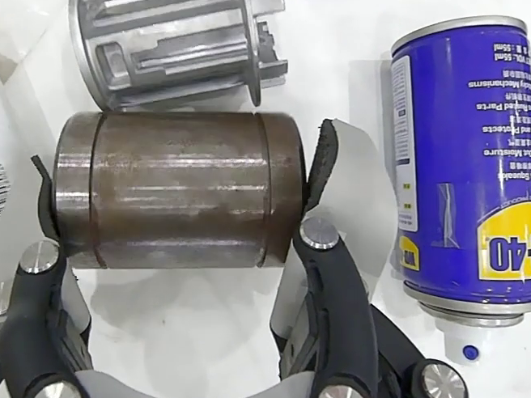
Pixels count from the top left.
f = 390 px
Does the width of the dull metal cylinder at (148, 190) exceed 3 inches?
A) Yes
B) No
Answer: B
